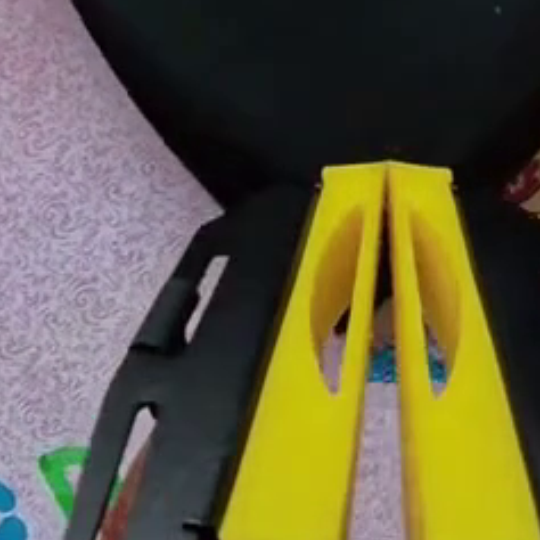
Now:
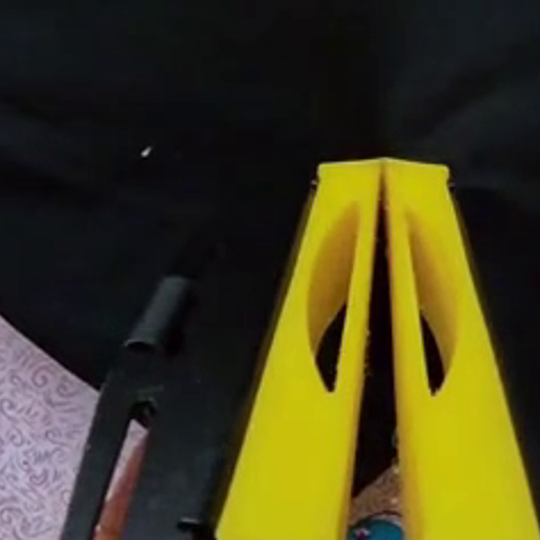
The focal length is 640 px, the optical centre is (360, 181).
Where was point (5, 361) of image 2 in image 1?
[120, 151]
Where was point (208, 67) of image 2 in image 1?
out of view
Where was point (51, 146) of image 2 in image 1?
out of view
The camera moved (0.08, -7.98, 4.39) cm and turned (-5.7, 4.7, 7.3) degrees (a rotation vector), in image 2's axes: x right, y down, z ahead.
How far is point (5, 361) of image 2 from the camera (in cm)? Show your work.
Same point in image 1: (120, 151)
Lens distortion: too large to triangulate
Depth by eye ≈ 18.5 cm
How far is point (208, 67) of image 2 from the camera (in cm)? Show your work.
Same point in image 1: out of view, so can't triangulate
Depth by eye ≈ 15.1 cm
